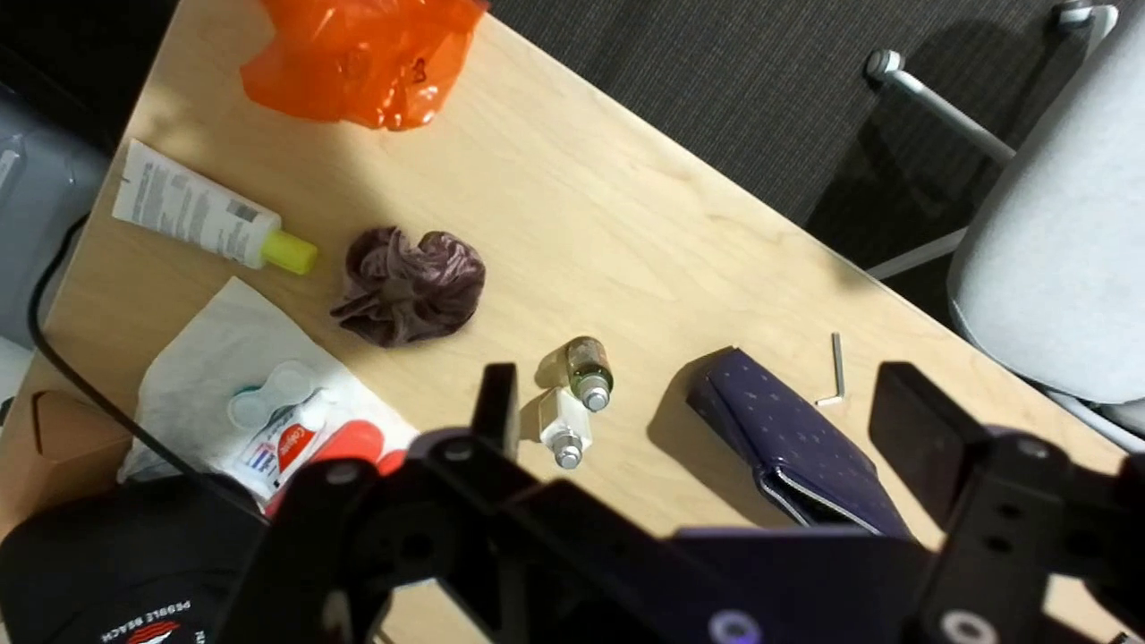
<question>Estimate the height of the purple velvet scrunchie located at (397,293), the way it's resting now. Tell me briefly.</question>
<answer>It's 0.038 m tall.</answer>
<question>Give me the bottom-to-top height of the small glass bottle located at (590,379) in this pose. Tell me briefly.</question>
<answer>Its top is 0.079 m up.</answer>
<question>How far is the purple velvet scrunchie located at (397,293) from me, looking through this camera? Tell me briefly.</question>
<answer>The depth is 0.451 m.</answer>
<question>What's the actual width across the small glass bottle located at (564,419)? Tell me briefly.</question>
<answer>About 0.034 m, judging by the image.</answer>
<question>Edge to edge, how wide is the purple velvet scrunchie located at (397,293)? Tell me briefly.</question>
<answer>My estimate is 0.086 m.</answer>
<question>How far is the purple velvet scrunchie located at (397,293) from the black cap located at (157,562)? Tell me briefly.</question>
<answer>I'd say 0.222 m.</answer>
